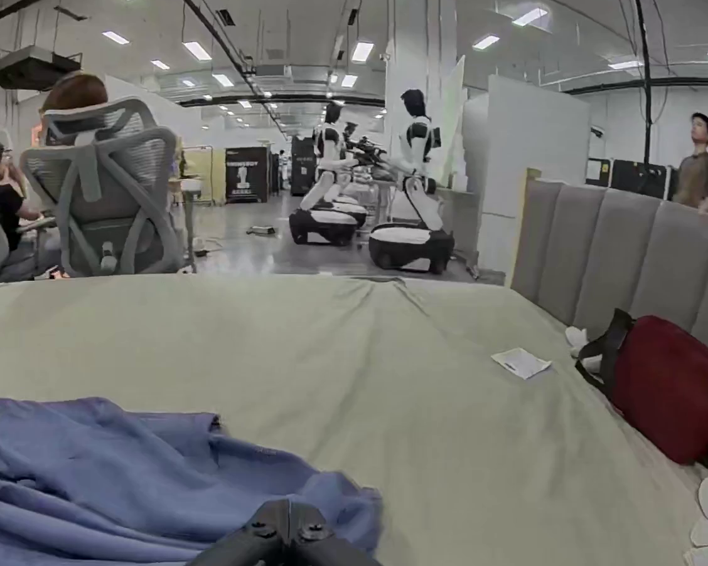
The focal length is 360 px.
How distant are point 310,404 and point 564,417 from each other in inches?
14.72

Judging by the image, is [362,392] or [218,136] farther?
[218,136]

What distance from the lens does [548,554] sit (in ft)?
0.784

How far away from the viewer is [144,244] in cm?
110.8

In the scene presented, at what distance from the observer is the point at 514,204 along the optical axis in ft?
9.569

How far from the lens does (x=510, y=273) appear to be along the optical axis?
3.583 feet

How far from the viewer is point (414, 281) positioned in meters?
1.031

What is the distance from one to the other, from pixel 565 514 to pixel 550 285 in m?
0.701

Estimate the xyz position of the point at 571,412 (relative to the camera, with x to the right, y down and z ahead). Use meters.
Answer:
(0.340, 0.177, 0.462)

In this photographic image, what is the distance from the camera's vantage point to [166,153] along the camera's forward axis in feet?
3.235

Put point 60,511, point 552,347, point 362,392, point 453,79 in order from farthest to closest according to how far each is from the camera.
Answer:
point 453,79
point 552,347
point 362,392
point 60,511

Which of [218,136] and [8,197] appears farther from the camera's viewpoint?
[218,136]

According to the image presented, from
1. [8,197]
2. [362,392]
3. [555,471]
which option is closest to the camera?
[555,471]

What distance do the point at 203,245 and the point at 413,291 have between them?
3146 mm

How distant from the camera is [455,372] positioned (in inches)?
21.83

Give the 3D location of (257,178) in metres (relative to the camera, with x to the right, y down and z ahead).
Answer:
(-1.808, -2.085, 6.690)

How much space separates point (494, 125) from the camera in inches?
107.38

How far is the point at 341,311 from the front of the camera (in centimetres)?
76.2

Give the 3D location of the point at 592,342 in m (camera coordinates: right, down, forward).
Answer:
(0.440, 0.087, 0.563)

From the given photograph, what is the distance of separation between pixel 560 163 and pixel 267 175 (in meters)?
5.340

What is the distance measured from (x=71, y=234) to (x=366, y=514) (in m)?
1.295

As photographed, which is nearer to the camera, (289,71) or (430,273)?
(430,273)

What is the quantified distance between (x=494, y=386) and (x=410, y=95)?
285.0cm
